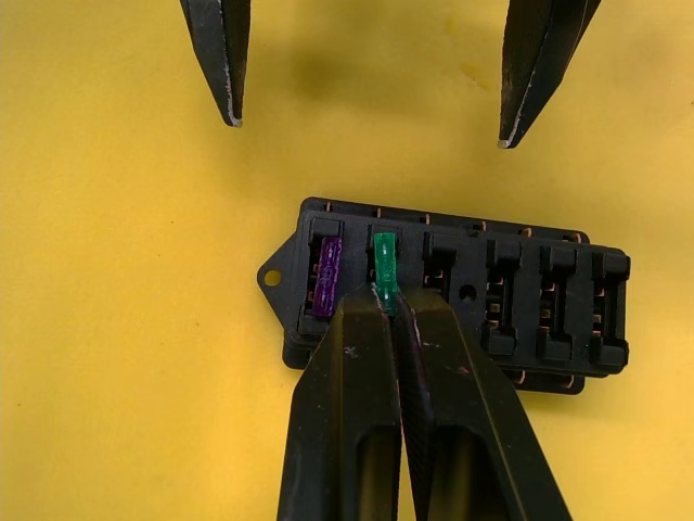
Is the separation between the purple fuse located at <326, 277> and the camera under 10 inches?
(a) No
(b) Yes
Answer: b
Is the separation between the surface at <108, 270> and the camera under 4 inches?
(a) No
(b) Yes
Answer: a
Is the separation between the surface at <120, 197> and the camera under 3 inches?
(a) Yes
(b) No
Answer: b
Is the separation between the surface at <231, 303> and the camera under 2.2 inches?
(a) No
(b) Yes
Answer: a
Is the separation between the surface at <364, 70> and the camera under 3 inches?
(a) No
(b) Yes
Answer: a
